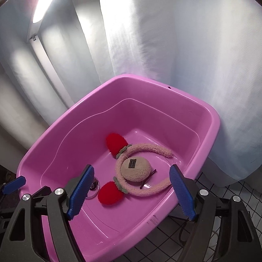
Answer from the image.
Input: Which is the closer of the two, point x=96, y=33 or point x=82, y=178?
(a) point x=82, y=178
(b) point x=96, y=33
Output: a
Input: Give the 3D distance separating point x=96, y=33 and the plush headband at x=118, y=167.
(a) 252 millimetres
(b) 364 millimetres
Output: b
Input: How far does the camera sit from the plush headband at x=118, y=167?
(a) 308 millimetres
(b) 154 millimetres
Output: a
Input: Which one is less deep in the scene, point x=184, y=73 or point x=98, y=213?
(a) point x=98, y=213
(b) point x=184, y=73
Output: b
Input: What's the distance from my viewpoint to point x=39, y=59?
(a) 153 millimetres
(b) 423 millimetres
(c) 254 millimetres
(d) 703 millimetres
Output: c
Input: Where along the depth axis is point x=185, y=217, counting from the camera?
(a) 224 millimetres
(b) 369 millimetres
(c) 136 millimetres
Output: a
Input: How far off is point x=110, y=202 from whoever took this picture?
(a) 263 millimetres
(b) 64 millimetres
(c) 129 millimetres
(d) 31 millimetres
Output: a
